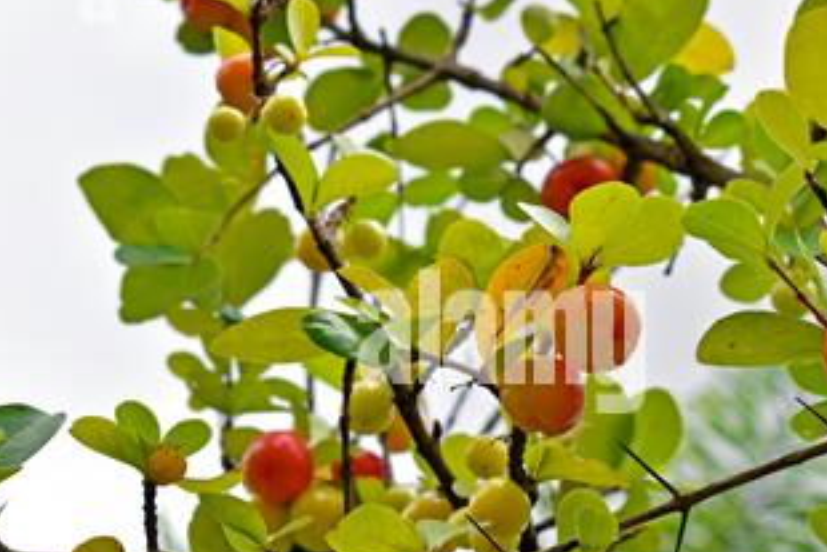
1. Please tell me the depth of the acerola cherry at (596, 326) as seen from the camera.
Around 626 mm.
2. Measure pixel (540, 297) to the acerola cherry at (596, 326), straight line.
Looks like 14 mm.
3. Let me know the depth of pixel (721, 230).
Somewhere near 626 mm.
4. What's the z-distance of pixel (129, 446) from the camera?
I'd say 664 mm.
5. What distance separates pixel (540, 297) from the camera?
About 624 mm from the camera.
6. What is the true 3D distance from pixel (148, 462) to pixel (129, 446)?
Somewhere around 6 mm.
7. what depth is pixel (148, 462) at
It's 667 mm away.
